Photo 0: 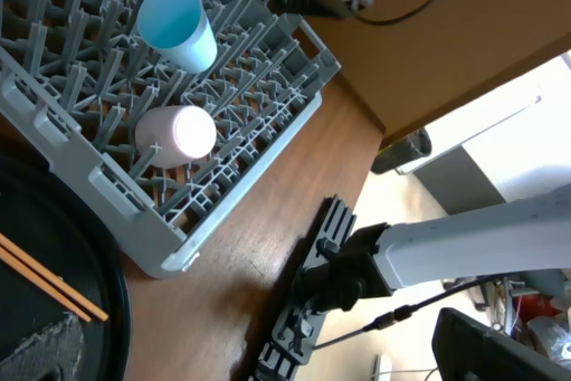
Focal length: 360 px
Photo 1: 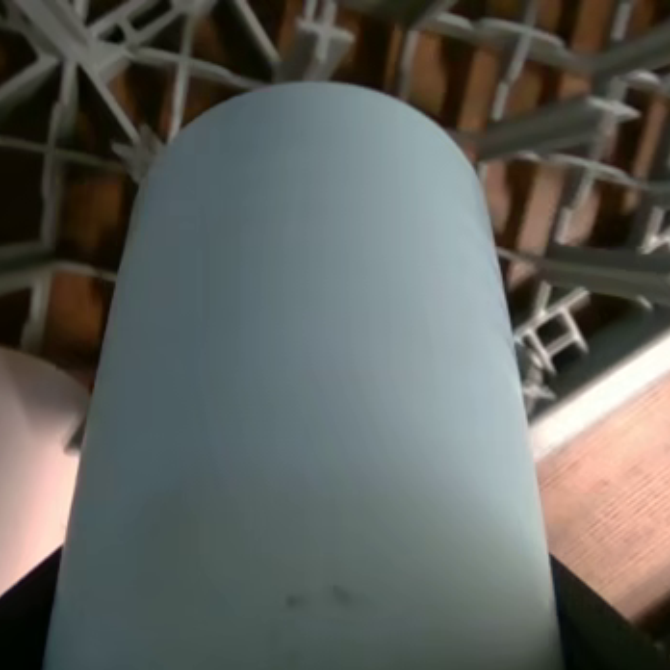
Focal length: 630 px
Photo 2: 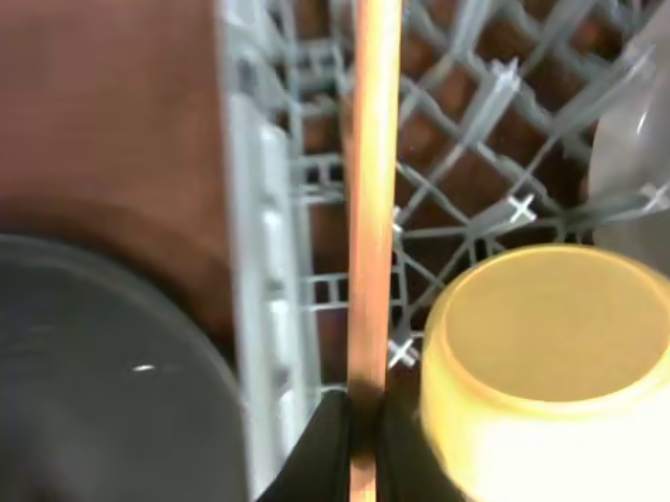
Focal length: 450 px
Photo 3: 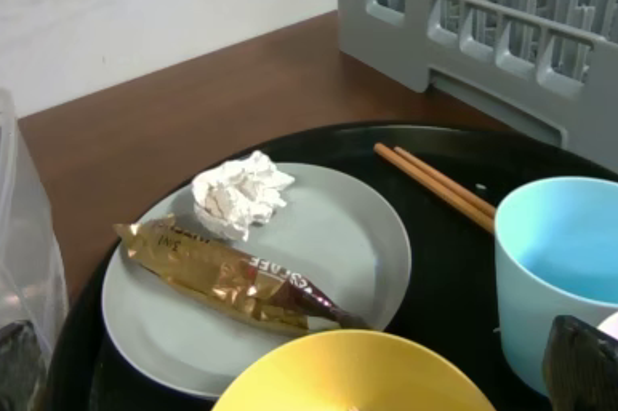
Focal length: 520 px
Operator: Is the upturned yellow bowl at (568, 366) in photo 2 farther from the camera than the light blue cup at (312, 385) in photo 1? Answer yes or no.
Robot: yes
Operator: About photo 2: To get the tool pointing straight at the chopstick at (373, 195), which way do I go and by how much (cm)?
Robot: 0.2 to the right; 4.5 up
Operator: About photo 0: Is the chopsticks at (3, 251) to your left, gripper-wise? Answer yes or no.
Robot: yes
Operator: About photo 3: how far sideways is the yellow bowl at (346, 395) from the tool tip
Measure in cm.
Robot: 2.3 to the right
